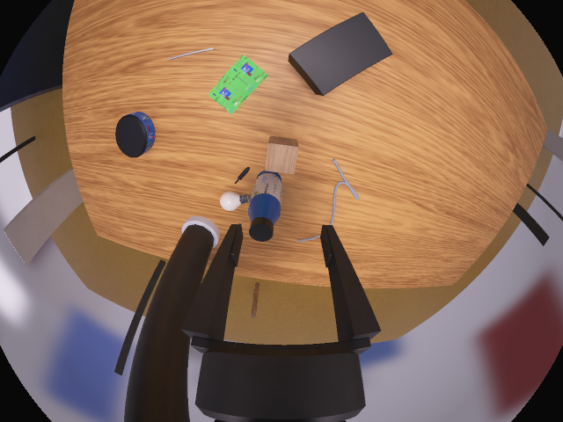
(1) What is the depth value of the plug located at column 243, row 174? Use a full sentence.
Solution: From the lens, the plug located at column 243, row 174 is about 13.1 in away.
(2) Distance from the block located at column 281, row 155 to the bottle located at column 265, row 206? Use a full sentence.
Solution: The Euclidean distance from the bottle located at column 265, row 206 to the block located at column 281, row 155 measures 3.2 in.
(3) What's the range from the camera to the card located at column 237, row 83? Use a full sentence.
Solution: The card located at column 237, row 83 appears at a camera distance of 9.8 in.
